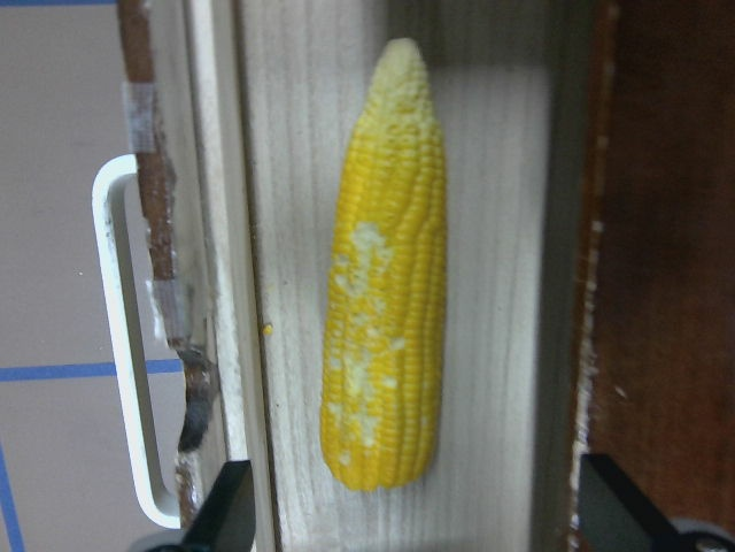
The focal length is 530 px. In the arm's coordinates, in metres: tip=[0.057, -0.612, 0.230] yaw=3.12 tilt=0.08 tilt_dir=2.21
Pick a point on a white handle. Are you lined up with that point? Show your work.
White handle: pixel (121, 345)
Spot straight below the gripper: (395, 397)
Error right in the image ≈ -0.117 m
Error up in the image ≈ 0.018 m
Image right, in the arm's axes = (cos(yaw), sin(yaw)) = (cos(3.12), sin(3.12)) = (-1.000, 0.022)
Image up, in the arm's axes = (-sin(yaw), cos(yaw)) = (-0.022, -1.000)
Move = error right × image right + error up × image up = -0.117 × (-1.000, 0.022) + 0.018 × (-0.022, -1.000) = (0.117, -0.021) m
Target = tip + move = (0.057, -0.612) + (0.117, -0.021) = (0.174, -0.633) m
Length of the move = √(0.117² + (-0.021)²) = 0.119 m
Lined up (within 0.02 m)? 0.119 ≥ 0.02, so no
